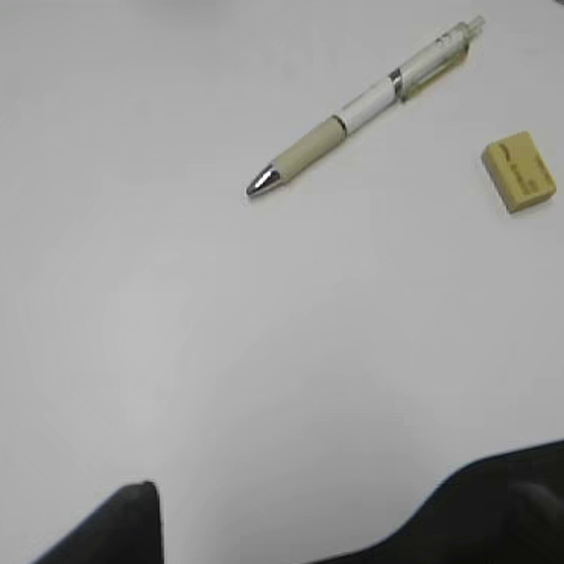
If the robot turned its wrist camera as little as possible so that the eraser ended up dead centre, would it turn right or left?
Right

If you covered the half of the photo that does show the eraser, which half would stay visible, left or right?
Left

